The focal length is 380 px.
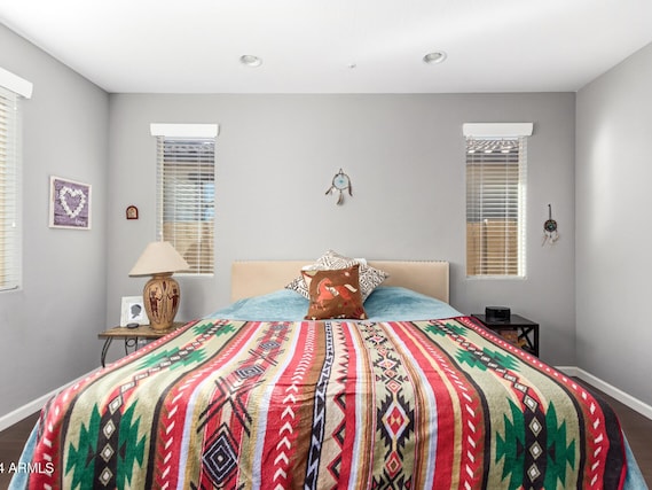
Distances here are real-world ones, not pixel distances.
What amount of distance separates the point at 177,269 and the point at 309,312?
1.21m

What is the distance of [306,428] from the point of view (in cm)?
124

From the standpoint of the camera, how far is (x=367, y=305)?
279cm

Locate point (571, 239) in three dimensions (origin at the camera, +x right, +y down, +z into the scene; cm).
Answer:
(221, -5, 329)

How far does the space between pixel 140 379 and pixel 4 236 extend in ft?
6.11

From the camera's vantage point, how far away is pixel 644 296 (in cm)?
255

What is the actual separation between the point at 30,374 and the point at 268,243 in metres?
1.92

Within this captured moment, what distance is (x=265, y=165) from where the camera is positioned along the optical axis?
3415 mm

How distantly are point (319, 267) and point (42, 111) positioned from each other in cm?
226

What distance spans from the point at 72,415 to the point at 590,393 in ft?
5.96

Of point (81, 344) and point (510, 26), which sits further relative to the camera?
point (81, 344)

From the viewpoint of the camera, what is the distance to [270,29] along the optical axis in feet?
7.83

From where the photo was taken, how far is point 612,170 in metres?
2.83

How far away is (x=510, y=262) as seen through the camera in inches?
133

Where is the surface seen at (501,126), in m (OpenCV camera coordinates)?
(1.55, -1.04, 3.26)

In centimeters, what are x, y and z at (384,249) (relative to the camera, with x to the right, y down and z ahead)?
(53, 4, 336)

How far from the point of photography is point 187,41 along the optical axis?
8.40ft

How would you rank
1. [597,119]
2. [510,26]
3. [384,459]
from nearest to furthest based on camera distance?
[384,459]
[510,26]
[597,119]

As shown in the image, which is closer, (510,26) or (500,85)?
(510,26)

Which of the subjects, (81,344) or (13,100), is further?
(81,344)

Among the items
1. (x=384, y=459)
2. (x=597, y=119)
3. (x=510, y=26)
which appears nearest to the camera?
(x=384, y=459)

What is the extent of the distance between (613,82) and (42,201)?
14.2 feet

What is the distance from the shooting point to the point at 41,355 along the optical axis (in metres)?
2.75
